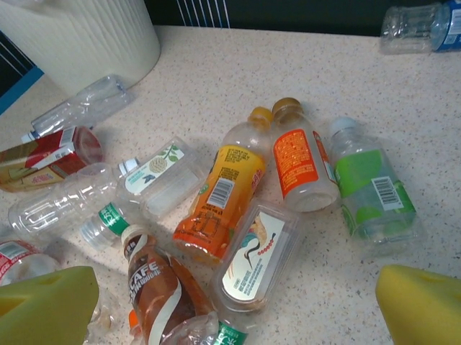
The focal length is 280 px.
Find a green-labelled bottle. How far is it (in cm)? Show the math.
Pixel: (371, 187)
Edge pixels: (340, 190), (394, 171)
Size in the image = sqrt((394 - 340)^2 + (190 - 171)^2) = 57 px
Actual size: about 5.3 cm
Distance from the camera = focal length * actual size / size in the image = 280 * 5.3 / 57 = 26.0 cm
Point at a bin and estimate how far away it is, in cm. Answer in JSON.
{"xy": [86, 36], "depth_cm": 42.8}
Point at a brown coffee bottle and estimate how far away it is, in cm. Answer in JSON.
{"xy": [155, 287], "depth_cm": 23.4}
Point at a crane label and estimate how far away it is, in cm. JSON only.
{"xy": [259, 255], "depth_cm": 24.8}
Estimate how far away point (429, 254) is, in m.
0.28
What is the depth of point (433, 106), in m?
0.37
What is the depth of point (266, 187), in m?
0.35
